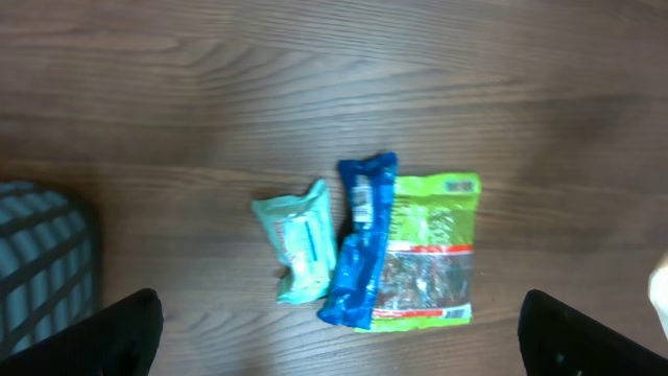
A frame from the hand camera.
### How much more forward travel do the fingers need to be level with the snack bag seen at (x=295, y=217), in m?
Approx. 0.215 m.

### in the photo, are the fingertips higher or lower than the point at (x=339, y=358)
The fingertips are higher in the photo.

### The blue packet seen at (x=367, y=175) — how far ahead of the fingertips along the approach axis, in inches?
Something like 9.5 in.

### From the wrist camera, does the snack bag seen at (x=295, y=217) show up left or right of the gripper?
Left.

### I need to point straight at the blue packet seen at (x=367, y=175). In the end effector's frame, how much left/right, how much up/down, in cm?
Shift 3.3 cm to the right and 6.6 cm down.

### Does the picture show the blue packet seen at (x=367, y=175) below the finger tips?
No.

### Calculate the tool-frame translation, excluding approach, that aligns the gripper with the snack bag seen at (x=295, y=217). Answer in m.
The in-plane displacement from the gripper axis to the snack bag seen at (x=295, y=217) amounts to 0.038 m to the left and 0.099 m down.

